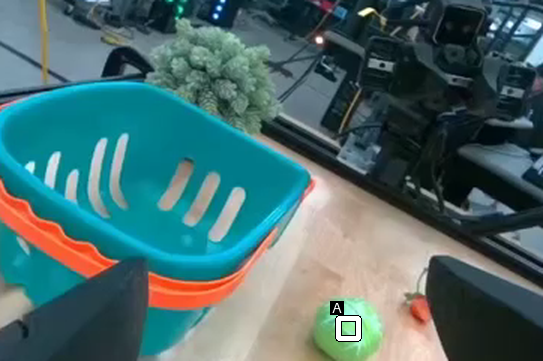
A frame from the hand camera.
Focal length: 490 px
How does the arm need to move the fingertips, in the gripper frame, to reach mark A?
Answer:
Looks like 5.9 cm to the right, 14.7 cm down and 19.2 cm forward.
